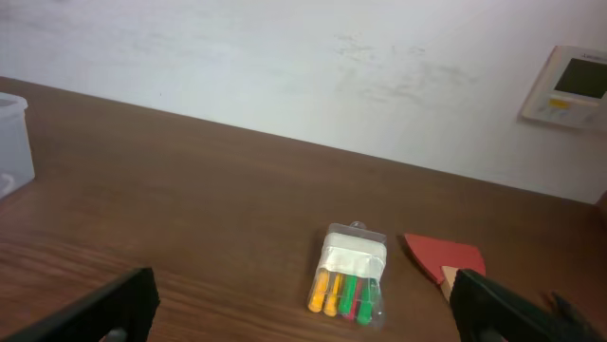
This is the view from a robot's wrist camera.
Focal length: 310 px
Q: Project the fingertip-to-container at pixel 15,155 vector onto the approach axis: how long is it?
A: For the fingertips to be even with the container at pixel 15,155, the arm must advance 9.6 in.
Q: Does the container at pixel 15,155 appear on the left or right relative to the tool tip?
A: To center on the container at pixel 15,155, the arm must translate left.
